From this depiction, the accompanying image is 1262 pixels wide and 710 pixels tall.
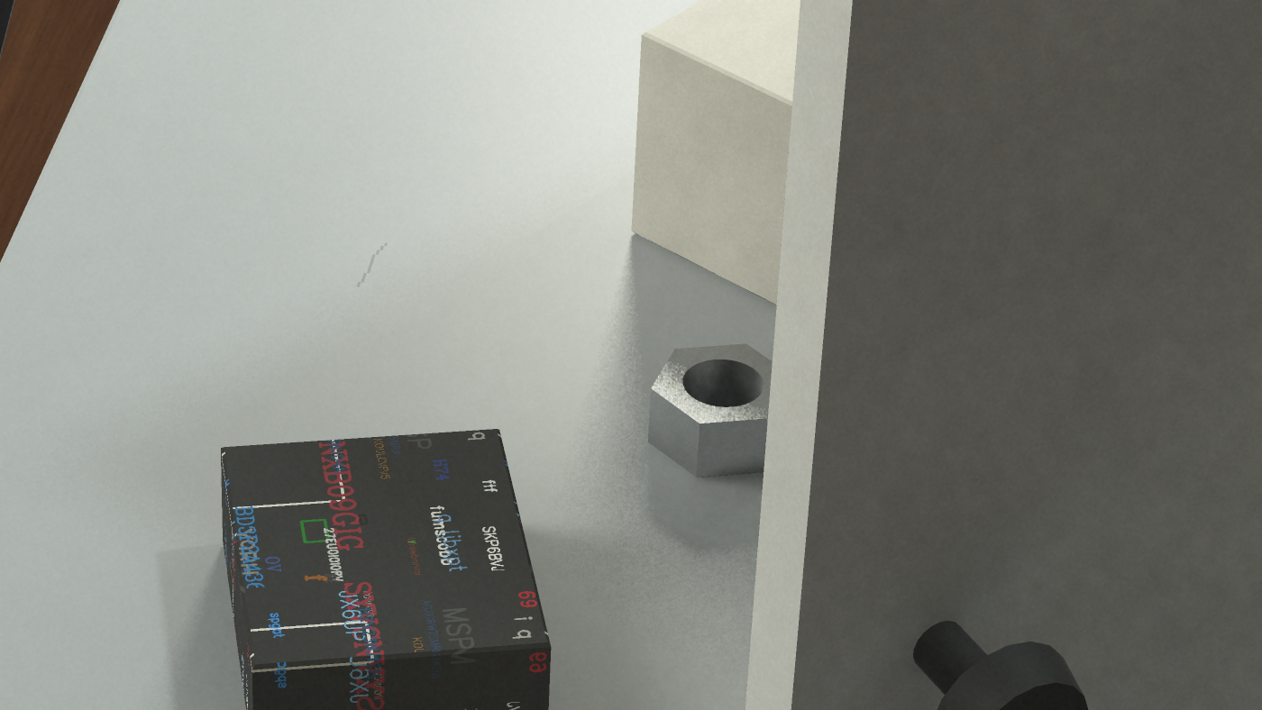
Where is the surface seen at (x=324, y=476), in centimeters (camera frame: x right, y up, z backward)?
(-7.2, -2.9, -93.8)

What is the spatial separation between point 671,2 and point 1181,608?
1.654 ft

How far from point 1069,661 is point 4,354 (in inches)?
15.92

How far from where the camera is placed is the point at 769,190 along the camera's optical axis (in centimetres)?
103.8

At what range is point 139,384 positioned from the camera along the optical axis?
3.331ft

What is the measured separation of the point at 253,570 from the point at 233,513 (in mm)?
22

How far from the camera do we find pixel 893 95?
60.5 centimetres

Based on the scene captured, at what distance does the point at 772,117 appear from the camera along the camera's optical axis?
1.025 metres

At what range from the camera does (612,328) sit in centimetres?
104.4

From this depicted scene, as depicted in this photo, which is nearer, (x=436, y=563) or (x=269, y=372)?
(x=436, y=563)

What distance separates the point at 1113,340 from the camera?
66.1 centimetres

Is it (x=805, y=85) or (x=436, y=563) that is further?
(x=436, y=563)

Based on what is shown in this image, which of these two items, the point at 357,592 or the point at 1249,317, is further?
the point at 357,592

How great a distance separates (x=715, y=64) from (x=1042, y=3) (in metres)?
0.425

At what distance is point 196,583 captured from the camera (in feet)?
3.120

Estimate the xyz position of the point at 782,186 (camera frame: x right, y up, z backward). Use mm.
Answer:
(39, 44, -1034)

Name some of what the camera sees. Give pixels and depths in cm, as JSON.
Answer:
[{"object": "nut", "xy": [712, 409], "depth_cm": 98.8}]

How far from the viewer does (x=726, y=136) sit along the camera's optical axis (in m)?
1.040
